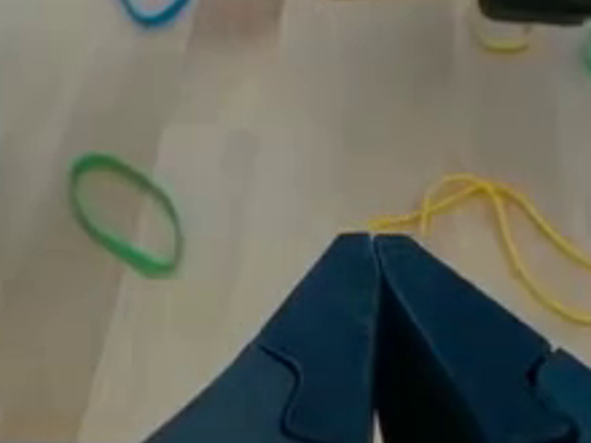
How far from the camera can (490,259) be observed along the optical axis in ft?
1.238

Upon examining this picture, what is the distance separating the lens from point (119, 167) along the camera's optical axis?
16.04 inches

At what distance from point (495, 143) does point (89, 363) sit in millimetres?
210

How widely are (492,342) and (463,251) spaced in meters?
0.308

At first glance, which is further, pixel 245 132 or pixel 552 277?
pixel 245 132

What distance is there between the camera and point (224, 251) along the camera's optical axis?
1.251 feet

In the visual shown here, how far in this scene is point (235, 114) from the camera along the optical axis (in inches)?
16.85

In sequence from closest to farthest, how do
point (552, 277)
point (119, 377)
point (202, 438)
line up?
point (202, 438), point (119, 377), point (552, 277)

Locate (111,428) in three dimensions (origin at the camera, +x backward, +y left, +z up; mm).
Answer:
(-336, 70, -77)

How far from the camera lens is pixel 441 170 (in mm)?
406

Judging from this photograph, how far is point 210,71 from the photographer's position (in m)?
0.444

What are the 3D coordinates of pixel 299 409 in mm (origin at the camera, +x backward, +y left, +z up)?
(-66, 0, -14)

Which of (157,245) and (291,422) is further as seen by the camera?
(157,245)

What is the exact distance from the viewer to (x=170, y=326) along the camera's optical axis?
36.0 centimetres

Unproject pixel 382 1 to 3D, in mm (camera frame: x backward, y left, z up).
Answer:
(-476, -48, 123)

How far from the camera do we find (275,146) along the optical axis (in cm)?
41.5

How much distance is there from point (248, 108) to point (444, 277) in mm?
343

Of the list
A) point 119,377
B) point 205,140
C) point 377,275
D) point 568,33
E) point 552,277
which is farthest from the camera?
point 568,33

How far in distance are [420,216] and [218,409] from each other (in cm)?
33.1

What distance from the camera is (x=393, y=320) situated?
0.088m

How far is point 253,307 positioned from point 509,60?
0.631ft

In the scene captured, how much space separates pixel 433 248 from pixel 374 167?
0.050m

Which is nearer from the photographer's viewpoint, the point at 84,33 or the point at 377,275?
the point at 377,275
